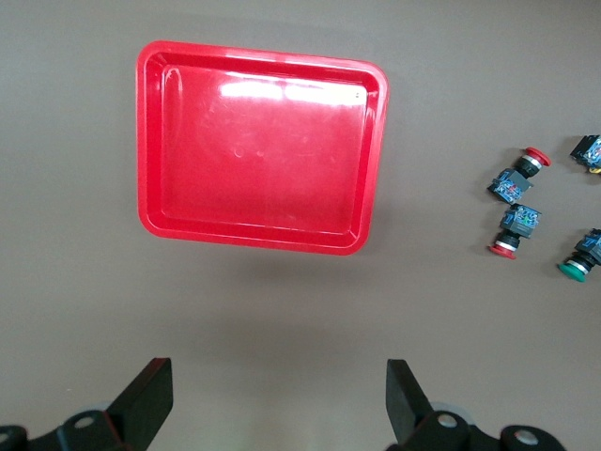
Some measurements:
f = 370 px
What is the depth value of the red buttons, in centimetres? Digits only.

50.0

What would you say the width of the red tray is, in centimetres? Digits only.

33.2

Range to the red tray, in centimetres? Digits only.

47.0

